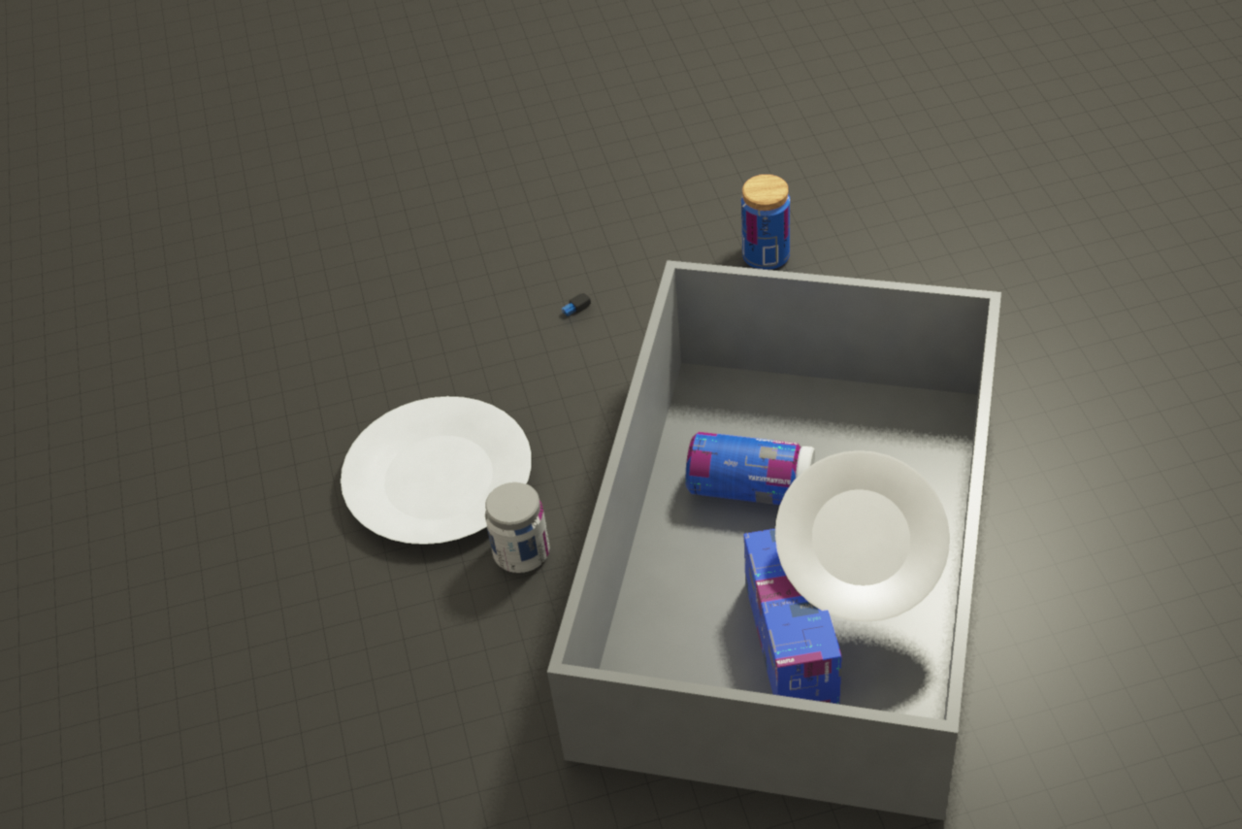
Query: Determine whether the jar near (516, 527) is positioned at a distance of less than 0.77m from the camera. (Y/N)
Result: N
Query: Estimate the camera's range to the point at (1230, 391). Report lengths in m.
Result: 2.03
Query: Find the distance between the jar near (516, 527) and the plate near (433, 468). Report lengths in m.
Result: 0.22
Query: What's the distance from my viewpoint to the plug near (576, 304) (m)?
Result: 2.20
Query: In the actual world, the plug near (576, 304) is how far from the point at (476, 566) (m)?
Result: 0.43
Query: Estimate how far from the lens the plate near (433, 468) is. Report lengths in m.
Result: 2.04
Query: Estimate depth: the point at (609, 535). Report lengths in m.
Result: 1.80
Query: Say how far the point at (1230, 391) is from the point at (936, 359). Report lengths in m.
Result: 0.37
